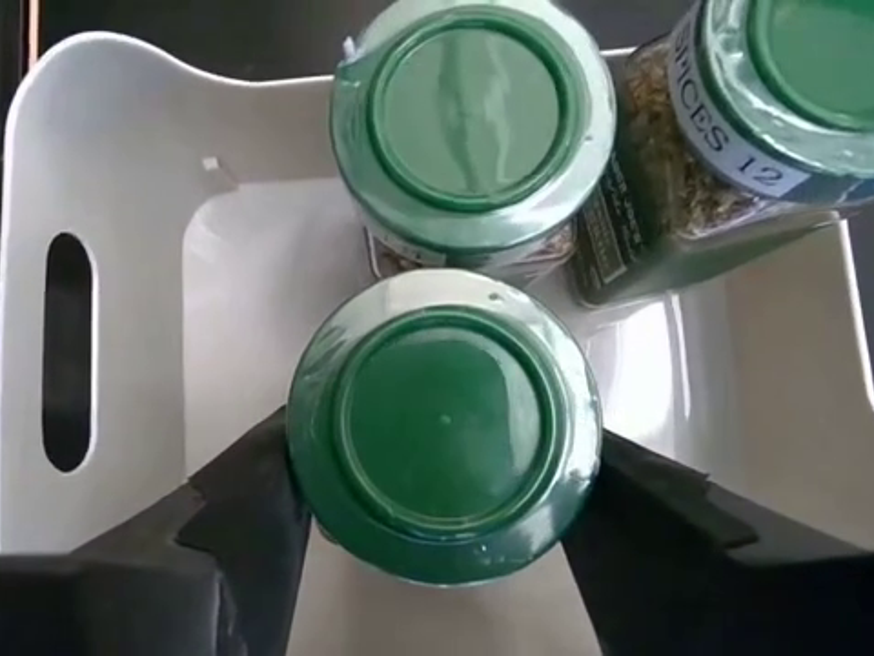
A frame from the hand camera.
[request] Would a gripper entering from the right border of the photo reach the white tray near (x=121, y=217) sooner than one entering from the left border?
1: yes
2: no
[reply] 2
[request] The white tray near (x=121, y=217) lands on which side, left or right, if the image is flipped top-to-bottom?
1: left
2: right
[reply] 1
